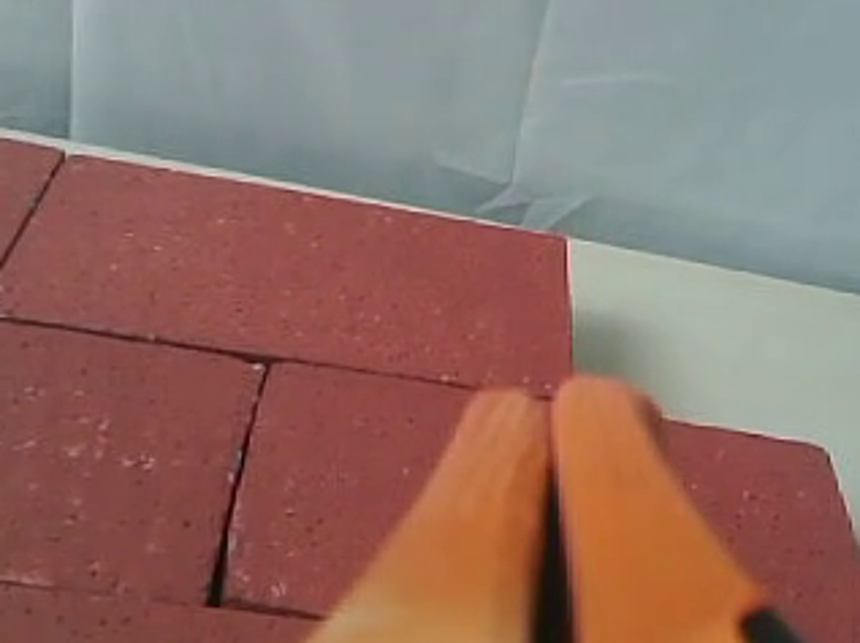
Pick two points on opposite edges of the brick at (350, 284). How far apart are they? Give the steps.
Physical span ≈ 23.3 cm
Opposite edges: (25, 233), (569, 319)
Apparent span = √((569 − 25)² + (319 − 233)²) = 551 px
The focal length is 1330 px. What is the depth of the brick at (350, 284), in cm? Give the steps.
Distance from the camera = focal length × physical span / apparent span = 1330 × 23.3 / 551 = 56.2 cm
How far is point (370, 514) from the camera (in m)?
0.48
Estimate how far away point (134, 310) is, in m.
0.54
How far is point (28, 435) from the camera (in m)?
0.47
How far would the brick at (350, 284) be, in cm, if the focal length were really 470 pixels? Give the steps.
Distance from the camera = focal length × physical span / apparent span = 470 × 23.3 / 551 = 19.9 cm
